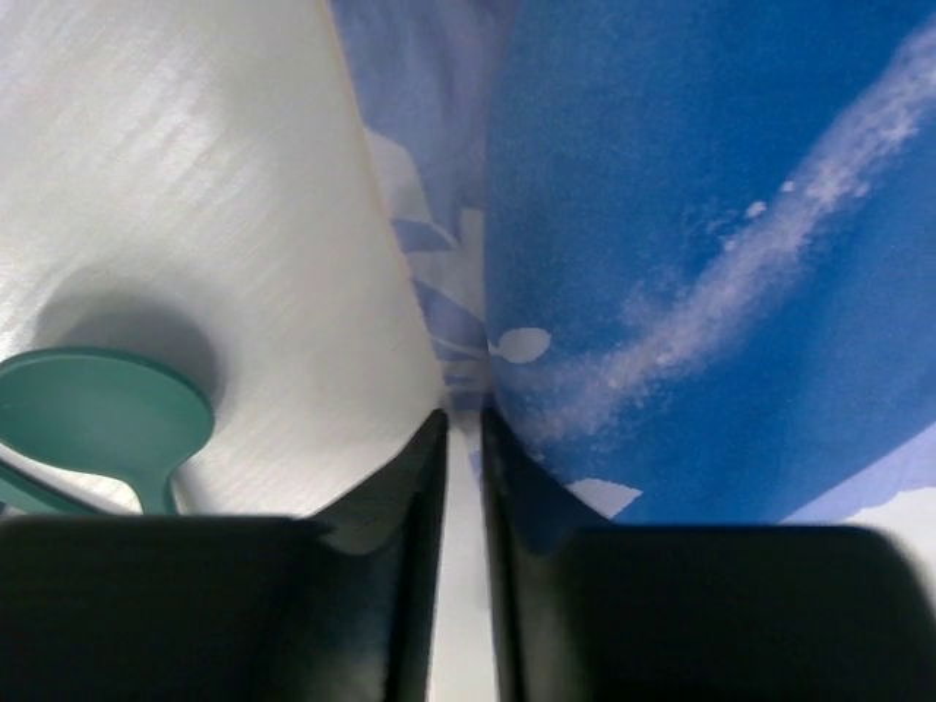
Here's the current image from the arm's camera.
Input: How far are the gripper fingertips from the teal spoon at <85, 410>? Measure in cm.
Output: 8.4 centimetres
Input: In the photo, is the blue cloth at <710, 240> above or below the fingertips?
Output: above
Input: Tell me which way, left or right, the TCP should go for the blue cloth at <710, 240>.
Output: right
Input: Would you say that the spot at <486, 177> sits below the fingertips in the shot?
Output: no
